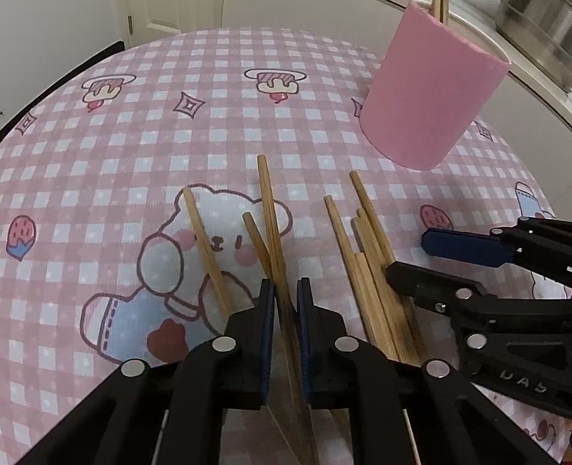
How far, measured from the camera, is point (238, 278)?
0.14 metres

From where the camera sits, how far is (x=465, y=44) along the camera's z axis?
0.11 m

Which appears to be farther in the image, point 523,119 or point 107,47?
point 107,47

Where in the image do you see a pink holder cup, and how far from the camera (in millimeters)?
(432, 95), 150 millimeters

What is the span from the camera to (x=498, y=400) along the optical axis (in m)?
0.13

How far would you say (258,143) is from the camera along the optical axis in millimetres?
188

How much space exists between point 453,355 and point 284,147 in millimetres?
168

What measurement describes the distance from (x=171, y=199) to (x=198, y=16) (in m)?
1.21

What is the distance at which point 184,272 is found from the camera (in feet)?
0.46

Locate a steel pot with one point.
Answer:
(565, 29)

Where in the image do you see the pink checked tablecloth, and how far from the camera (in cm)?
(101, 148), 16.6 cm

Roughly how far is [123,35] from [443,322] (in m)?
1.76

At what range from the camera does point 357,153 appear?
7.89 inches

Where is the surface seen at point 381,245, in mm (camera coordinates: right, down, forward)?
(55, 8, 165)

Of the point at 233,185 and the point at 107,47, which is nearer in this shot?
the point at 233,185

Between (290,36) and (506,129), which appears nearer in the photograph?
(290,36)

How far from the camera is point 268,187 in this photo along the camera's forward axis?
16.9 centimetres

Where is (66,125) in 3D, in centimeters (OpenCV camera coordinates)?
(-16.8, -7.8, 17.0)

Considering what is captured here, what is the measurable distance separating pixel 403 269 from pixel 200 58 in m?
0.24

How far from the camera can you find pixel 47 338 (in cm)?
10.8
